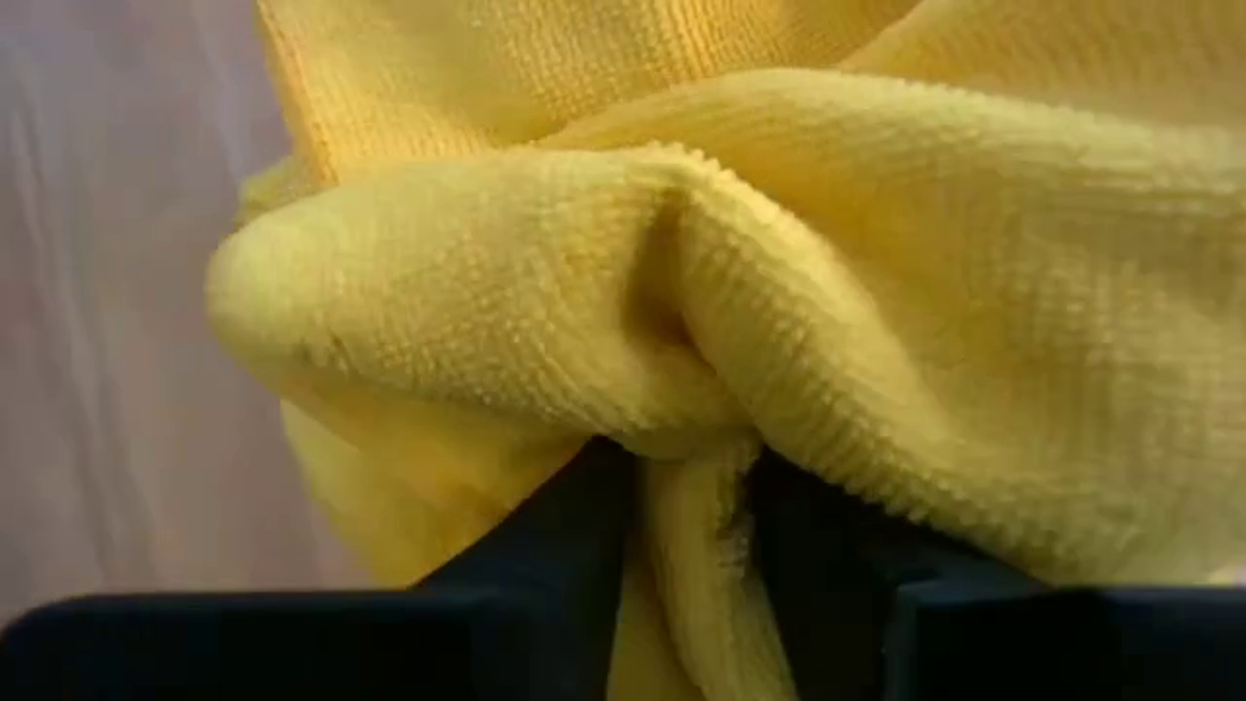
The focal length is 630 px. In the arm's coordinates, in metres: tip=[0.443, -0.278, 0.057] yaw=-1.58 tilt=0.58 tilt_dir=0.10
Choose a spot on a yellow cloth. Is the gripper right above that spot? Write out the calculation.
Yellow cloth: pixel (838, 230)
Going straight down, the gripper lands at: (695, 459)
Error right in the image ≈ 0.018 m
Error up in the image ≈ 0.027 m
Image right, in the arm's axes = (cos(yaw), sin(yaw)) = (cos(-1.58), sin(-1.58)) = (-0.009, -1.000)
Image up, in the arm's axes = (-sin(yaw), cos(yaw)) = (1.000, -0.009)
Move = error right × image right + error up × image up = 0.018 × (-0.009, -1.000) + 0.027 × (1.000, -0.009) = (0.027, -0.018) m
New position = tip + move = (0.443, -0.278) + (0.027, -0.018) = (0.470, -0.296) m
Distance to move = √(0.027² + (-0.018)²) = 0.032 m
Lined up (within 0.02 m)? 0.032 ≥ 0.02, so no
